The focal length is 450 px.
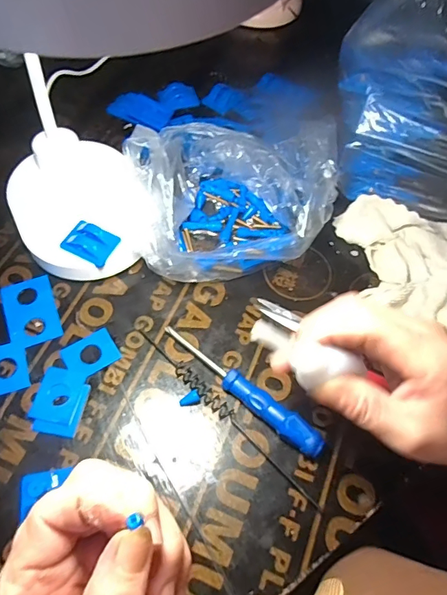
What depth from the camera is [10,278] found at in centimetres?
39.8

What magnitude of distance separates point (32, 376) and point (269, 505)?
20.6cm

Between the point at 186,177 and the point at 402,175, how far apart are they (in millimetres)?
205

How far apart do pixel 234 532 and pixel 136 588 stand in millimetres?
155

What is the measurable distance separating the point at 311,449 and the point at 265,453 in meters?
0.035

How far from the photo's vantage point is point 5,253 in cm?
41.1

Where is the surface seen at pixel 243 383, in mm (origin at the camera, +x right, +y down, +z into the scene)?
(16, 66, 345)

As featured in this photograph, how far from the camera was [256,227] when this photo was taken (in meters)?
0.437

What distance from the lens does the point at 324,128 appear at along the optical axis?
38.6 centimetres

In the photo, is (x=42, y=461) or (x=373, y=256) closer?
(x=42, y=461)

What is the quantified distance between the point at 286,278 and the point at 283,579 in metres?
0.235

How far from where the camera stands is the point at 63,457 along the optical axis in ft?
1.066

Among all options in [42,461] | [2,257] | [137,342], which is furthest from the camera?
[2,257]

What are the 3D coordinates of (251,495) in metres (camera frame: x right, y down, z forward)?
(0.020, 0.141, 0.317)

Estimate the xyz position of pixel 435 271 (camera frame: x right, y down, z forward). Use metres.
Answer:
(0.188, -0.023, 0.396)

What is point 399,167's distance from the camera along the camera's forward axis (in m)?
0.418

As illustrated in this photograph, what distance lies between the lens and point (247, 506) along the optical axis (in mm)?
313

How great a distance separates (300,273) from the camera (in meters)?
0.413

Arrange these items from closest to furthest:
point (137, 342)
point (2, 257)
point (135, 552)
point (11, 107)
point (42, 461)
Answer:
point (135, 552)
point (42, 461)
point (137, 342)
point (2, 257)
point (11, 107)

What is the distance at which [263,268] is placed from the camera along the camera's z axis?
1.358 feet

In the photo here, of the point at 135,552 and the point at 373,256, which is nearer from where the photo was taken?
the point at 135,552

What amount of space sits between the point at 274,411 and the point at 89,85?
1.474 ft

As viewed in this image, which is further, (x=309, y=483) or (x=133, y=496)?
(x=309, y=483)
